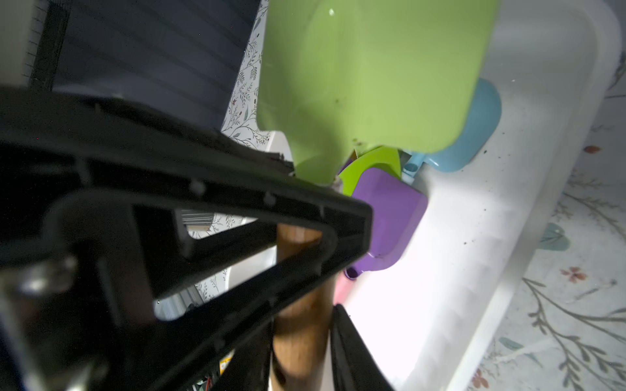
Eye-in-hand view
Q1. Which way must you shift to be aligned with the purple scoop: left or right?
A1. Right

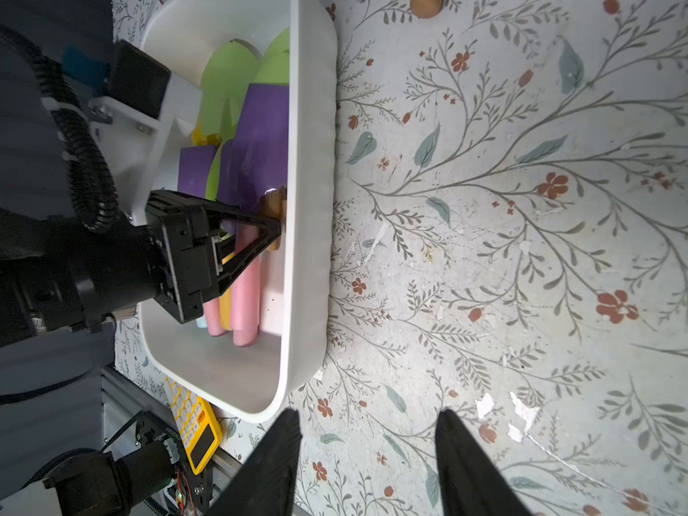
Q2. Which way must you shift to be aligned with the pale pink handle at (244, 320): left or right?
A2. Left

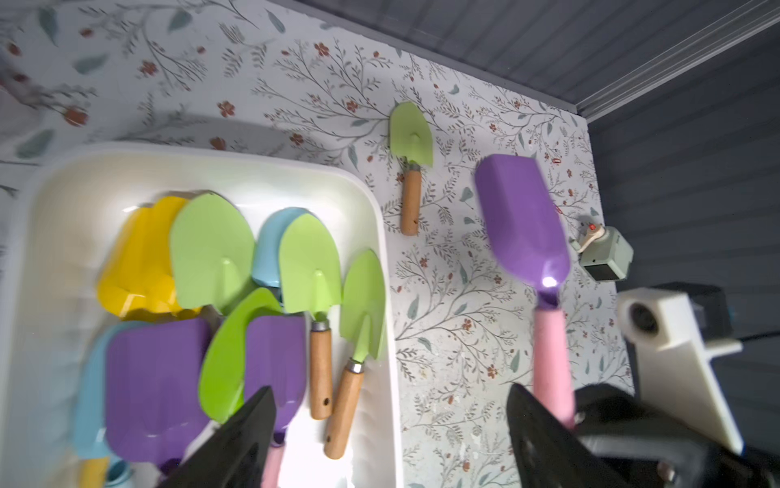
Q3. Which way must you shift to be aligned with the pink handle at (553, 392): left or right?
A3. Right

